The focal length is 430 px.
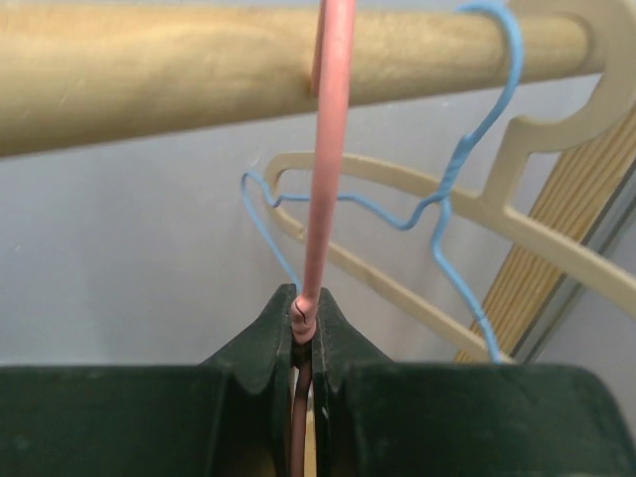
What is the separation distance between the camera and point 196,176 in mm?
482

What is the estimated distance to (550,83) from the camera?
0.439m

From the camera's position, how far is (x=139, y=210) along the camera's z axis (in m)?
0.501

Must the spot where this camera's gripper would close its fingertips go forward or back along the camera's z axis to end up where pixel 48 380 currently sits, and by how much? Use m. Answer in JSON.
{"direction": "back", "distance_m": 0.116}

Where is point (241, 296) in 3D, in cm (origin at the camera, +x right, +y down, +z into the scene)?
(-10.4, 8.0, 58.6)

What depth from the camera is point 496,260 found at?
1.913 ft

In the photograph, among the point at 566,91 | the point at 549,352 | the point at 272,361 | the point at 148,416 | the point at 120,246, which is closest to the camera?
the point at 148,416

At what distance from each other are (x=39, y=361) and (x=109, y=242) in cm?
26.2

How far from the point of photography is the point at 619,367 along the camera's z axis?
1.683 feet

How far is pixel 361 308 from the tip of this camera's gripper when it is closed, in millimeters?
475

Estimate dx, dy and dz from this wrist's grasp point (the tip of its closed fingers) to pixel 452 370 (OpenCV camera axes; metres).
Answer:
(0.017, -0.009, -0.115)

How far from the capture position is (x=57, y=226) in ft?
1.664

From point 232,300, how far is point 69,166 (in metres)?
0.257

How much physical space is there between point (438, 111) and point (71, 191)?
16.40 inches

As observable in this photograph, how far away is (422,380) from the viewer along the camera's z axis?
1.33 inches

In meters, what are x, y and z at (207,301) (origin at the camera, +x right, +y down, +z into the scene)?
(-0.152, 0.087, 0.586)

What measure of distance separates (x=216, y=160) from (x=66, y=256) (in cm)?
24.0

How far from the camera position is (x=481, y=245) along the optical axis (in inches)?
22.36

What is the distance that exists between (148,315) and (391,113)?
41.8cm

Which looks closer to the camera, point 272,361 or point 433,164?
point 272,361

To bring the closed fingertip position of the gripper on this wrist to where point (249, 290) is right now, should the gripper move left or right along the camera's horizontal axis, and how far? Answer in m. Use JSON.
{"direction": "left", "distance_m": 0.087}

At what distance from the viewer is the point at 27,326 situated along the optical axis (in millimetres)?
593

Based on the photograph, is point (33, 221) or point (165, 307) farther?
point (165, 307)

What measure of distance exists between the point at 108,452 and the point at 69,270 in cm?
59.9

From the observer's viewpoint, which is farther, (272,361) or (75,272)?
(75,272)

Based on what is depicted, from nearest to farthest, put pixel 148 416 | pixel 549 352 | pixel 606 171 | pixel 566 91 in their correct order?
pixel 148 416 < pixel 606 171 < pixel 566 91 < pixel 549 352

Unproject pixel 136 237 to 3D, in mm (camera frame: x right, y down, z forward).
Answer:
(-223, -2, 522)
